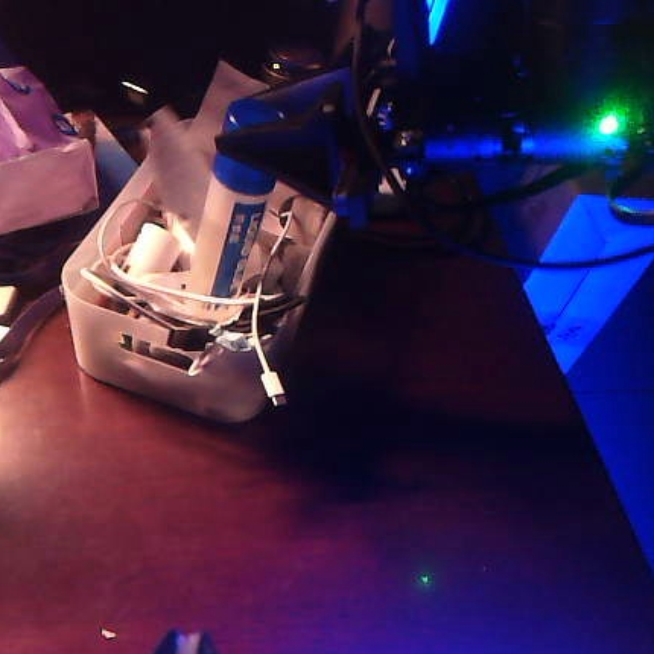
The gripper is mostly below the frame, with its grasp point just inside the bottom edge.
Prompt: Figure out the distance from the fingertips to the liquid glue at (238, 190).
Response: 32.6 centimeters

